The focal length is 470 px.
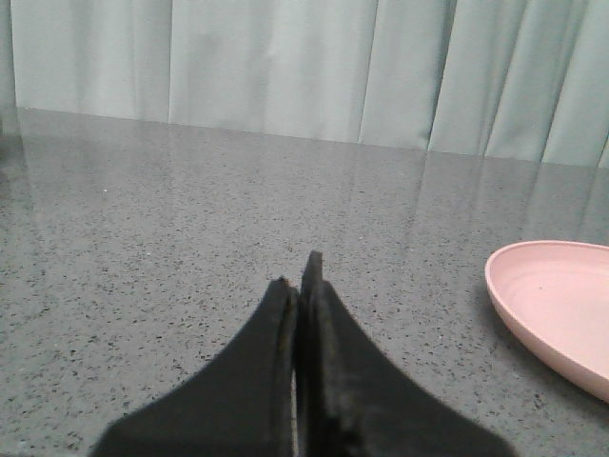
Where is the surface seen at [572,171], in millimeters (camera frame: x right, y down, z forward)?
(416, -55, 733)

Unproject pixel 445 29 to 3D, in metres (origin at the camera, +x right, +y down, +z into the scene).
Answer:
(0.214, -0.270, 0.715)

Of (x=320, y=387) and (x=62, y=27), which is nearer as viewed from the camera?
(x=320, y=387)

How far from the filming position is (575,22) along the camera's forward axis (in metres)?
0.72

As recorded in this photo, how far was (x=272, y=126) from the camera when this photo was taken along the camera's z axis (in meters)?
0.78

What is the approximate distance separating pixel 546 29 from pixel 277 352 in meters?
0.79

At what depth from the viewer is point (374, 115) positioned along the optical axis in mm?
763

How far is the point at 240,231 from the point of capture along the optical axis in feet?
1.31

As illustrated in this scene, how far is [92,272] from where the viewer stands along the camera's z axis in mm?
313

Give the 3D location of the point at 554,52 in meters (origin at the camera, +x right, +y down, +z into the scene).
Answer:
(0.387, -0.240, 0.731)

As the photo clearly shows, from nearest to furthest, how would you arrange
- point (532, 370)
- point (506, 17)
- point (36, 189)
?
1. point (532, 370)
2. point (36, 189)
3. point (506, 17)

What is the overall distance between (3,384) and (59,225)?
0.18 m

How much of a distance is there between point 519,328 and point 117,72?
713mm

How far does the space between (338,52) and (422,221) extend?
0.38m

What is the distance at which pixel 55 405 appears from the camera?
0.21 metres

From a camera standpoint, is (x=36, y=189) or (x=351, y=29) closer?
(x=36, y=189)

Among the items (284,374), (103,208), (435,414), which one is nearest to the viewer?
(435,414)

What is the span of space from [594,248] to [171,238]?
1.100 ft

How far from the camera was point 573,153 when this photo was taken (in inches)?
30.73

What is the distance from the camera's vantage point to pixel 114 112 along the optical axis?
0.78 m

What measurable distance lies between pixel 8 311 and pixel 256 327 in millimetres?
236

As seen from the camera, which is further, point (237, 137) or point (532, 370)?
point (237, 137)

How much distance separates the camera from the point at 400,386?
0.240ft
